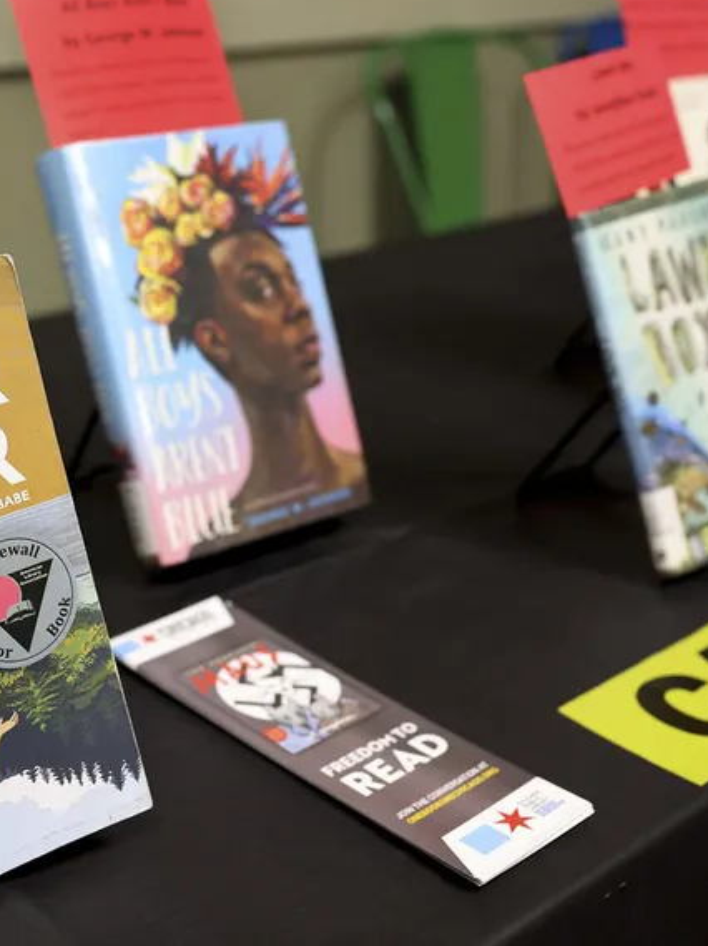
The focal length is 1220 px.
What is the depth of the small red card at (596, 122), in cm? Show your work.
Edge pixels: (583, 57), (629, 198)
True size ≈ 10.7 cm
Apparent size = sqrt((629 - 583)^2 + (198 - 57)^2) = 148 px
Depth = focal length * true size / apparent size = 1220 * 10.7 / 148 = 88.2 cm
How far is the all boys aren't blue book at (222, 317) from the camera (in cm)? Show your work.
Edge pixels: (158, 133), (261, 539)
True size ≈ 31.1 cm
Apparent size = sqrt((261 - 158)^2 + (539 - 133)^2) = 419 px
Depth = focal length * true size / apparent size = 1220 * 31.1 / 419 = 90.6 cm
